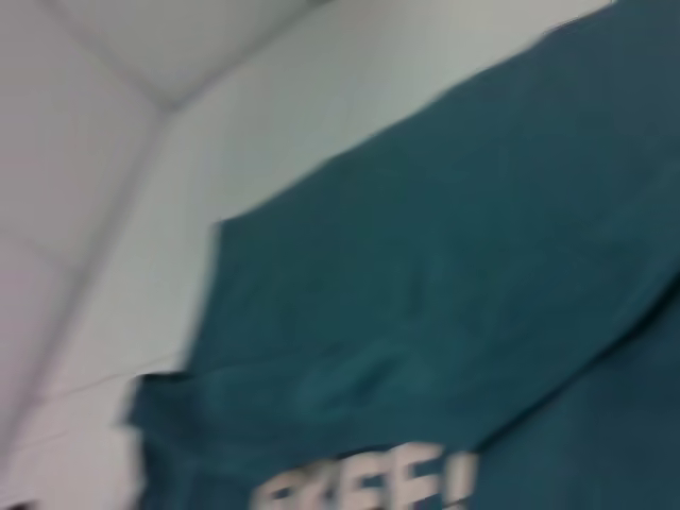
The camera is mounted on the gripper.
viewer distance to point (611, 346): 32 cm
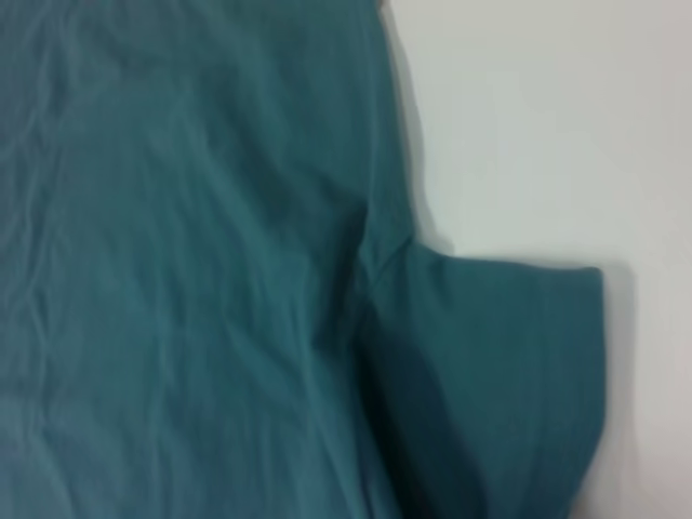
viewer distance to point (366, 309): 26 cm
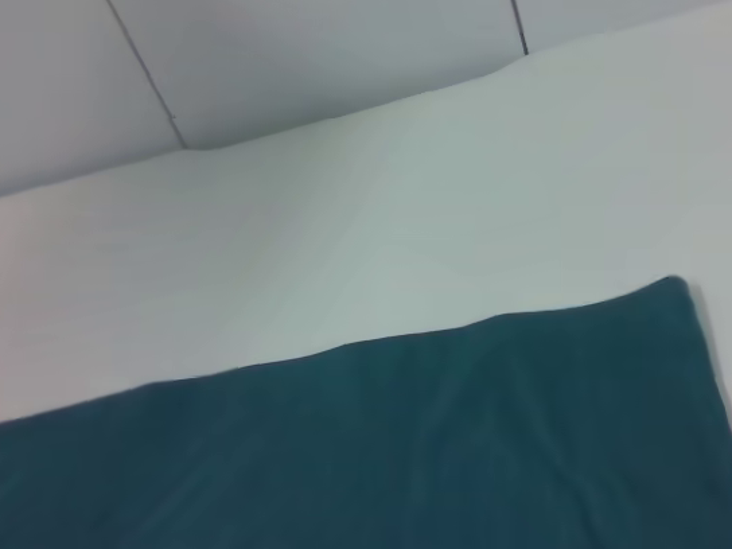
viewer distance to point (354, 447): 45 cm
